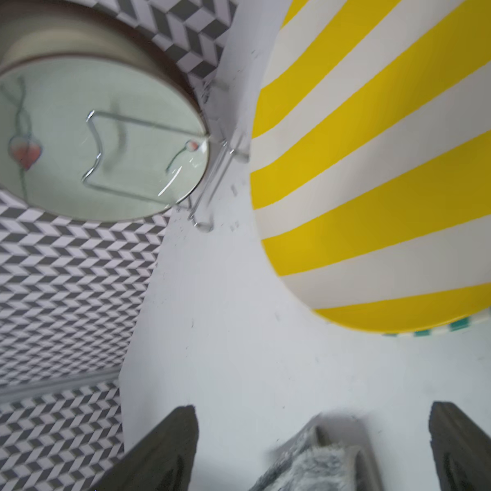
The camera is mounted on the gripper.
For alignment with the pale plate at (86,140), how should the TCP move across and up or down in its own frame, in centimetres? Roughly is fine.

Shift 17 centimetres left and 6 centimetres up.

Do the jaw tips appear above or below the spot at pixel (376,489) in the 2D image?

The jaw tips appear above the spot at pixel (376,489) in the 2D image.

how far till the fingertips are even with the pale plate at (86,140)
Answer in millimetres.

I'd say 182 millimetres.

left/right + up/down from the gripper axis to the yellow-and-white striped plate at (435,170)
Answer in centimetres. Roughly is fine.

Move 7 centimetres right and 6 centimetres up.

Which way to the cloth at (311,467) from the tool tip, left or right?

Right, that's it.

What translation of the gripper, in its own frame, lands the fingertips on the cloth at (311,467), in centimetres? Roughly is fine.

It's 2 centimetres right, 11 centimetres down and 4 centimetres forward in the gripper's frame.

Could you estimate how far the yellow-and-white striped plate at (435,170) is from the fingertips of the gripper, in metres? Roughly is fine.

Roughly 0.12 metres.

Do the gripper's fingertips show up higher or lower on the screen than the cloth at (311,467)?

In the frame, the gripper's fingertips appear higher than the cloth at (311,467).

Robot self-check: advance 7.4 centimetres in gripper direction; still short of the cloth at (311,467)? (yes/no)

No

